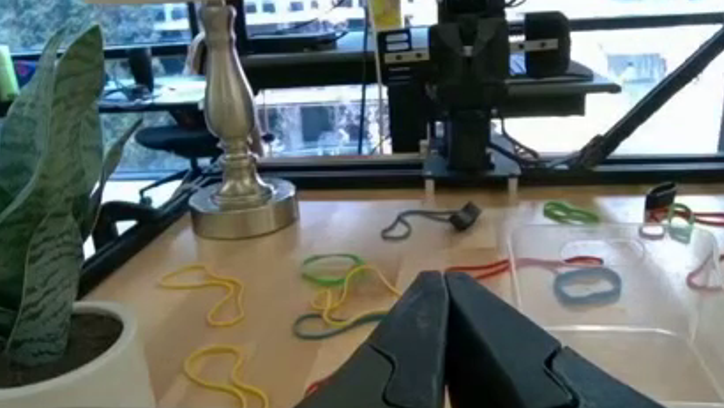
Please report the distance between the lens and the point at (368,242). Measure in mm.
Roughly 606 millimetres.
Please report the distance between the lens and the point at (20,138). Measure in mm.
Roughly 289 millimetres.
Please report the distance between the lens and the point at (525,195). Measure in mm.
Roughly 707 millimetres.
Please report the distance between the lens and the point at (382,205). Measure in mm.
Roughly 709 millimetres.
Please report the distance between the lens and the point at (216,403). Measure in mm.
Roughly 377 millimetres.
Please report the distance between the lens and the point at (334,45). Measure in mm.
Roughly 1179 millimetres.
